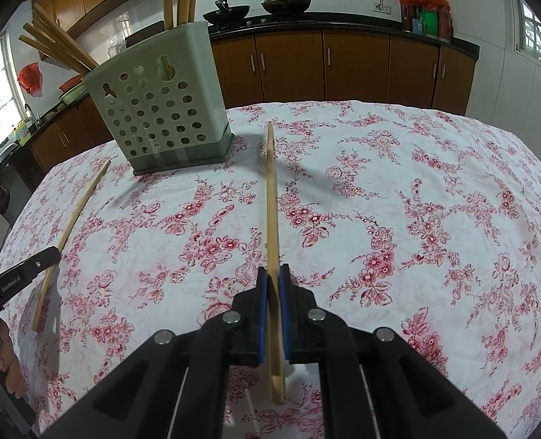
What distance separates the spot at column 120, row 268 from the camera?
Depth: 0.148 metres.
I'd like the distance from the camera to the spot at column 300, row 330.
About 0.071 metres.
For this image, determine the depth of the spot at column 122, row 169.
It's 0.252 metres away.
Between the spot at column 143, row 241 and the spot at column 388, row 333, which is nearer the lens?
The spot at column 388, row 333 is closer to the camera.
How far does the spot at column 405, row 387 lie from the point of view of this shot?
0.040 metres.
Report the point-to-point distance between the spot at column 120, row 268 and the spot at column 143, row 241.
About 0.031 metres apart.
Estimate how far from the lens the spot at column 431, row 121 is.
It's roughly 0.253 metres from the lens.
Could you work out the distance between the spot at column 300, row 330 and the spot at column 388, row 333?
Roughly 0.032 metres.
